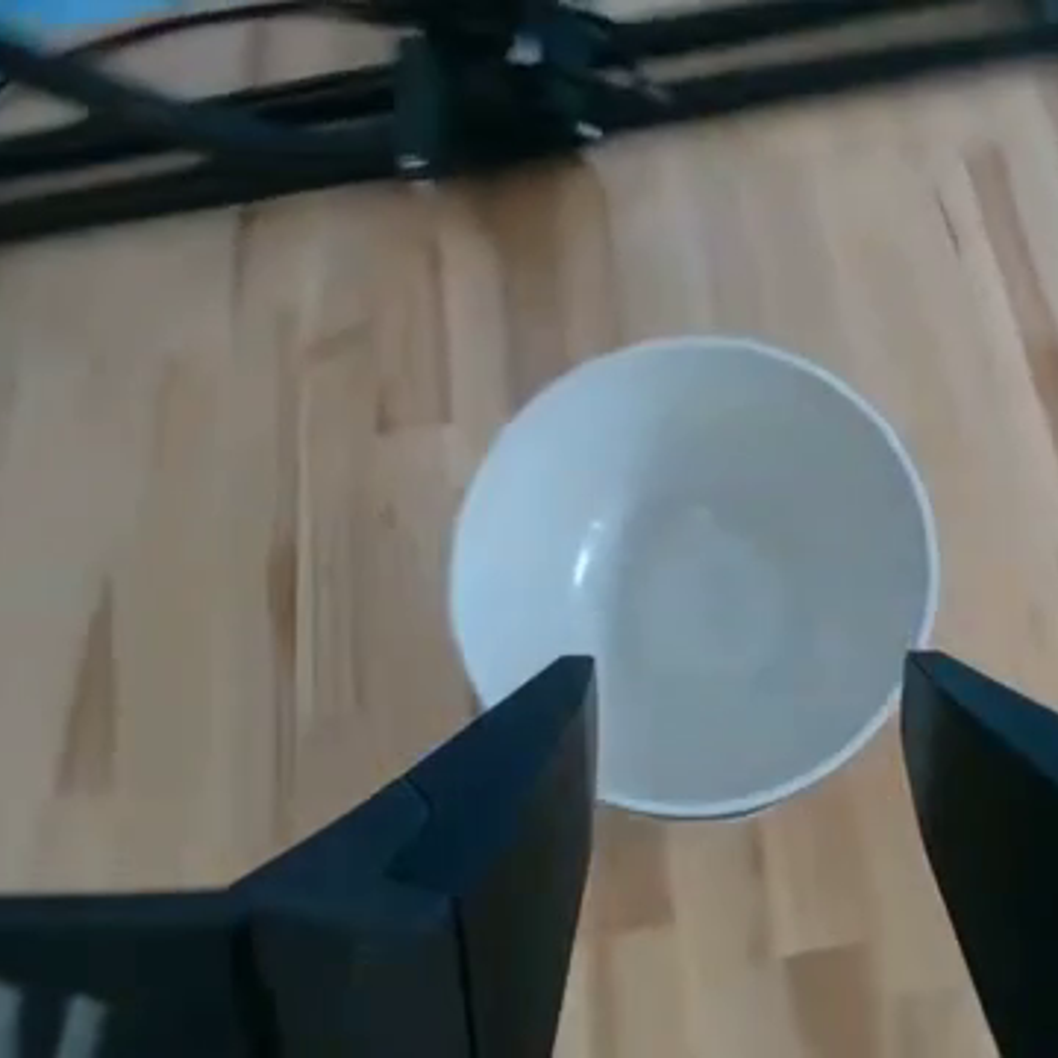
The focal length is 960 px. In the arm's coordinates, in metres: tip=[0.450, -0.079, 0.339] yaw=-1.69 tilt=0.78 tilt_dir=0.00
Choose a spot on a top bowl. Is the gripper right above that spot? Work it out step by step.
Top bowl: at (695, 518)
Going straight down, the gripper lands at: (782, 884)
Offset right in the picture ~ -0.026 m
Offset up in the picture ~ 0.116 m
Picture right, in the arm's axes = (cos(yaw), sin(yaw)) = (cos(-1.69), sin(-1.69)) = (-0.119, -0.993)
Picture up, in the arm's axes = (-sin(yaw), cos(yaw)) = (0.993, -0.119)
Move = offset right * picture right + offset up * picture up = -0.026 * (-0.119, -0.993) + 0.116 * (0.993, -0.119) = (0.118, 0.012) m
Target = tip + move = (0.450, -0.079) + (0.118, 0.012) = (0.568, -0.067) m
Distance to move = sqrt(0.118**2 + 0.012**2) = 0.119 m
Lined up (within 0.02 m)? 0.119 >= 0.02, so no
